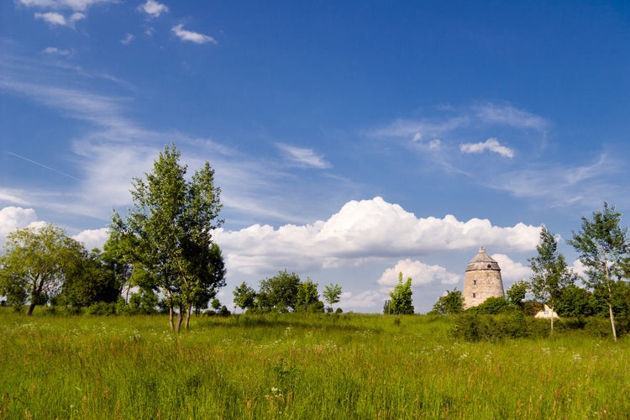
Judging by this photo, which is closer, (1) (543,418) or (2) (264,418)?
(2) (264,418)

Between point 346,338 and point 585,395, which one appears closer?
point 585,395

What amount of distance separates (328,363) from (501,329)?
1524cm

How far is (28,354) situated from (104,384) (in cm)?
414

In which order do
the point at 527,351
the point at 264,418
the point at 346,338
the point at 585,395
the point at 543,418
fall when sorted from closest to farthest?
the point at 264,418 < the point at 543,418 < the point at 585,395 < the point at 527,351 < the point at 346,338

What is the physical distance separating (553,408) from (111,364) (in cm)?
664

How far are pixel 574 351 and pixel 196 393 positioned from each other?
14.7 m

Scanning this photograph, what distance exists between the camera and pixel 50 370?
7.06 m

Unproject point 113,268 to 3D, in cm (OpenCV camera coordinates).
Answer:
(-2756, 800, 5472)

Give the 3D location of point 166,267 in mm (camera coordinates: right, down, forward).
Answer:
(-7823, 3036, 21078)

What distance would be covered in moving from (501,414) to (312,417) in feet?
8.52

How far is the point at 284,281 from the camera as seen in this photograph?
68.8 meters

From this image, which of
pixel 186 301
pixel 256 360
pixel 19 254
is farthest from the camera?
pixel 19 254

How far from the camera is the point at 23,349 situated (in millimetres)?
9312

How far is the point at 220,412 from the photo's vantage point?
4.59 meters

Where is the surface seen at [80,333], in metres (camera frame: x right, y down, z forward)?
(-9.16, 4.80, 15.59)

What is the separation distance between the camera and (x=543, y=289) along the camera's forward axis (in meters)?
32.5

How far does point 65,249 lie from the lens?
43.9 metres

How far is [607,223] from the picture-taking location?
28.2 metres

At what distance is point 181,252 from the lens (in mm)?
20859

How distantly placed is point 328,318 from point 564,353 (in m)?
21.6

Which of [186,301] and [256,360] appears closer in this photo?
[256,360]

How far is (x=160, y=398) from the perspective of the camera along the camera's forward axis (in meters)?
5.27
